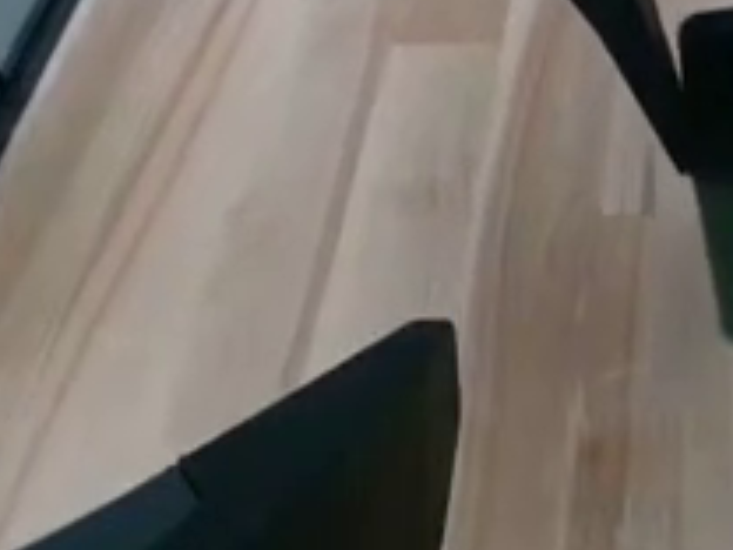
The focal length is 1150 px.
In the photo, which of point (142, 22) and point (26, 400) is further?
point (142, 22)

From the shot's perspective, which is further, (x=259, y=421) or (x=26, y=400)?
(x=26, y=400)

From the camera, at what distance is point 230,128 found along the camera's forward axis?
441mm

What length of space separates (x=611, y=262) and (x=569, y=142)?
2.08 inches

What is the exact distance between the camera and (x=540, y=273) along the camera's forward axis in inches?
14.30

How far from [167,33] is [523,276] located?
19.8cm

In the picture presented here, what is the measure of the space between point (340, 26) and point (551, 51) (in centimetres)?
8.8

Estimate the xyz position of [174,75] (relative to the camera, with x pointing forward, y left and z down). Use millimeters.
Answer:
(467, 71, -78)

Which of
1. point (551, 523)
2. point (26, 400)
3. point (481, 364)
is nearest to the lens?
point (551, 523)

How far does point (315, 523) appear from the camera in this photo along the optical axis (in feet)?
0.250

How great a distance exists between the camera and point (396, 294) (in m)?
0.377

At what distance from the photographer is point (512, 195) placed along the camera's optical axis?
0.384m

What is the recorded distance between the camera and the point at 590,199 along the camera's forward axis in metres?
0.373

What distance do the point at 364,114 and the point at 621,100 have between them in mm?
94

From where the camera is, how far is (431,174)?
0.399 m

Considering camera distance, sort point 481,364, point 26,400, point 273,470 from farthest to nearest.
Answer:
point 26,400 > point 481,364 > point 273,470

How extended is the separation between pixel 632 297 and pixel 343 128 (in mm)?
132

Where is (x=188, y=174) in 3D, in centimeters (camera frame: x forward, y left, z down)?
(43.4, 6.0, -3.7)

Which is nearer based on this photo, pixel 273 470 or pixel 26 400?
pixel 273 470

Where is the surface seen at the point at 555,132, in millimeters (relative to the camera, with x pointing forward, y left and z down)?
(394, -66, -50)

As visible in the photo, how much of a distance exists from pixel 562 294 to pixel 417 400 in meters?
0.271

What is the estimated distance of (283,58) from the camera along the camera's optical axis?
0.454 m

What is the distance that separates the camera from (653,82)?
27.6 cm
